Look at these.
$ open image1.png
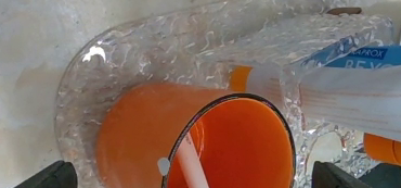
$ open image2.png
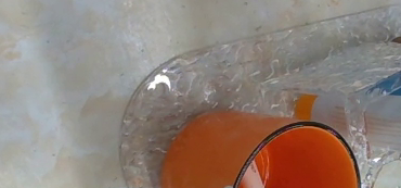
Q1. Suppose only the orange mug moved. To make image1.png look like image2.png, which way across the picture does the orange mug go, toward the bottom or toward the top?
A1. Toward the bottom

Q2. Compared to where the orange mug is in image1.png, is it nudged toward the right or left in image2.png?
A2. Right

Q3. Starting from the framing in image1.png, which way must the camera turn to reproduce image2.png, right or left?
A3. Left

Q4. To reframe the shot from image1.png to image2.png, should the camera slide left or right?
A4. Left

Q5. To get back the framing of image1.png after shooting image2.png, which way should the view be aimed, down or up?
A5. Down

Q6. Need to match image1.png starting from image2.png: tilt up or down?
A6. Down

